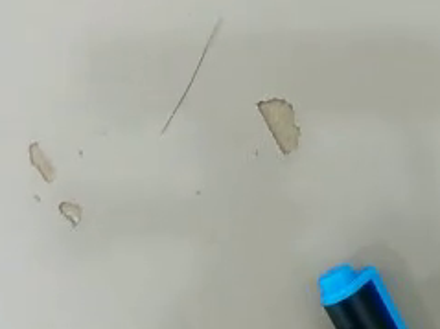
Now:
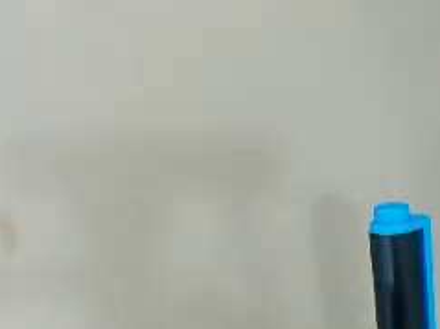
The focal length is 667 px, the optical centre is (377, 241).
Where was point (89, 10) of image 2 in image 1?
out of view
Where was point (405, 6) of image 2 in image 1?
out of view
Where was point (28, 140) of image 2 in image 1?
[345, 0]
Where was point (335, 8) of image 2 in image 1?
out of view
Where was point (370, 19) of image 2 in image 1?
out of view
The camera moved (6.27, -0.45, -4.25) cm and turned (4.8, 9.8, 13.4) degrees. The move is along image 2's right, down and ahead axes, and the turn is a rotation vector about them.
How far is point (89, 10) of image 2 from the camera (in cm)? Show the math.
In image 1: out of view, so can't triangulate
Depth ≈ 17.5 cm
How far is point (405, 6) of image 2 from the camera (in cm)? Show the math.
In image 1: out of view, so can't triangulate
Depth ≈ 19.2 cm
